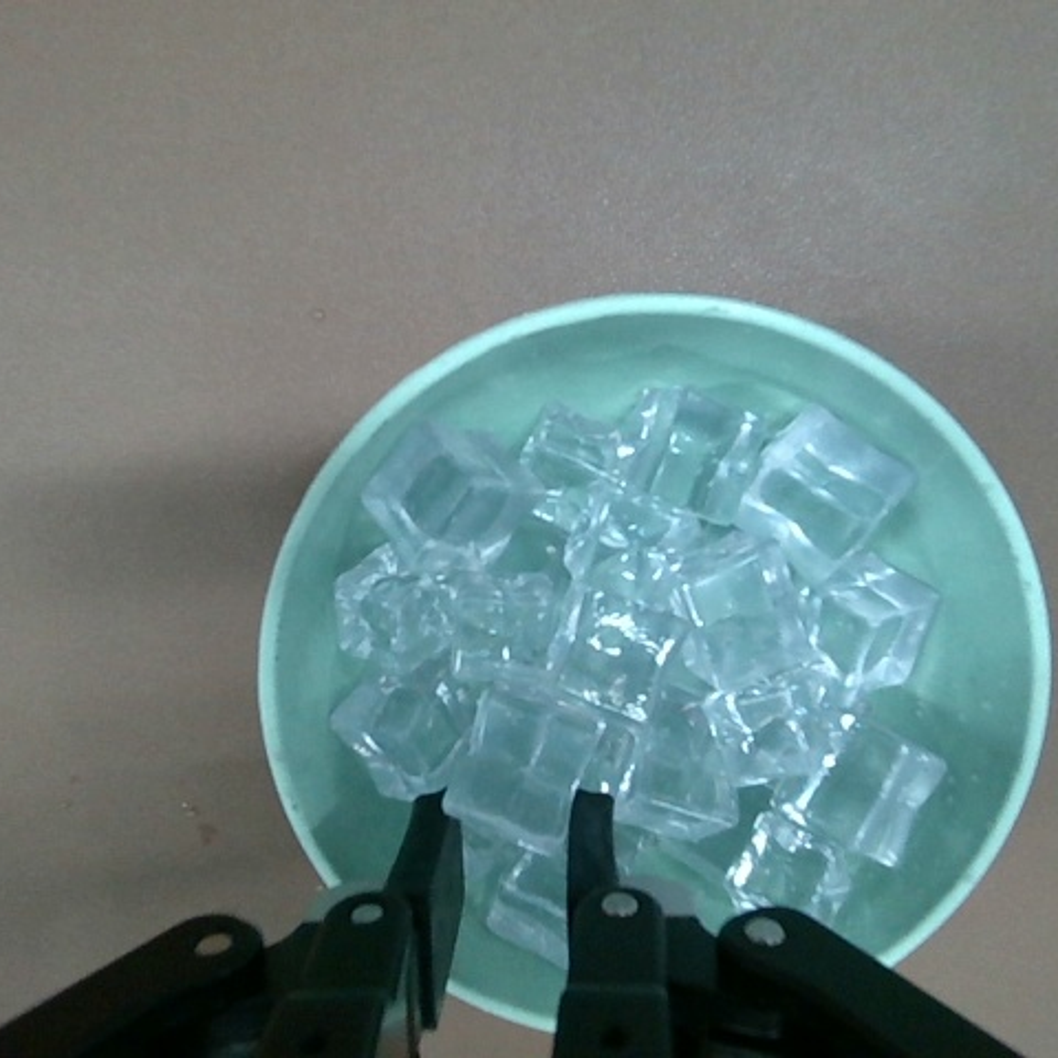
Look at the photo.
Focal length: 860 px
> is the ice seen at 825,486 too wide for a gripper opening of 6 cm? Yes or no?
no
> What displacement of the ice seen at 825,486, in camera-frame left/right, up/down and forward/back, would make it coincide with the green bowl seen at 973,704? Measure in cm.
right: 2.7, down: 3.9 and back: 0.0
